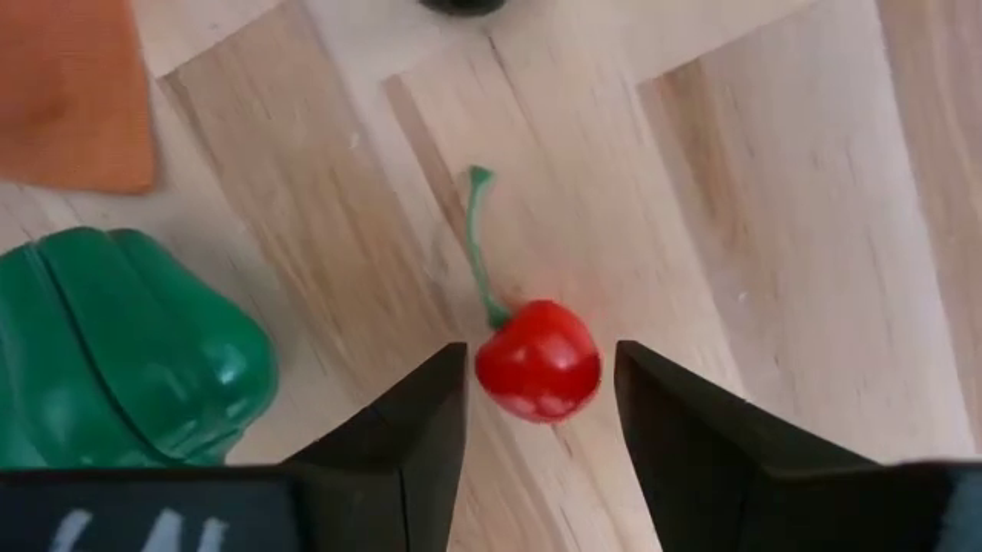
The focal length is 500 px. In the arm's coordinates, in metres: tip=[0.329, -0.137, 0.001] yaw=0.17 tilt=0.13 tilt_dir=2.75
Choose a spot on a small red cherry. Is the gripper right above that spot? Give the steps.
Small red cherry: pixel (536, 361)
Going straight down, the gripper lands at: (548, 360)
Error right in the image: about -0.002 m
Error up in the image: about 0.002 m
Image right, in the arm's axes = (cos(yaw), sin(yaw)) = (cos(0.17), sin(0.17)) = (0.986, 0.169)
Image up, in the arm's axes = (-sin(yaw), cos(yaw)) = (-0.169, 0.986)
Move = error right * image right + error up * image up = -0.002 * (0.986, 0.169) + 0.002 * (-0.169, 0.986) = (-0.002, 0.002) m
New position = tip + move = (0.329, -0.137) + (-0.002, 0.002) = (0.327, -0.135) m
Distance to move = sqrt((-0.002)^2 + 0.002^2) = 0.003 m
Lined up (within 0.02 m)? 0.003 < 0.02, so yes
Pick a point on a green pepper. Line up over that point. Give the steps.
Green pepper: pixel (125, 353)
Going straight down, the gripper lands at: (548, 360)
Error right in the image: about -0.074 m
Error up in the image: about 0.011 m
Image right, in the arm's axes = (cos(yaw), sin(yaw)) = (cos(0.17), sin(0.17)) = (0.986, 0.169)
Image up, in the arm's axes = (-sin(yaw), cos(yaw)) = (-0.169, 0.986)
Move = error right * image right + error up * image up = -0.074 * (0.986, 0.169) + 0.011 * (-0.169, 0.986) = (-0.075, -0.002) m
New position = tip + move = (0.329, -0.137) + (-0.075, -0.002) = (0.254, -0.139) m
Distance to move = sqrt((-0.075)^2 + (-0.002)^2) = 0.075 m
Lined up before the move (within 0.02 m)? 0.075 >= 0.02, so no
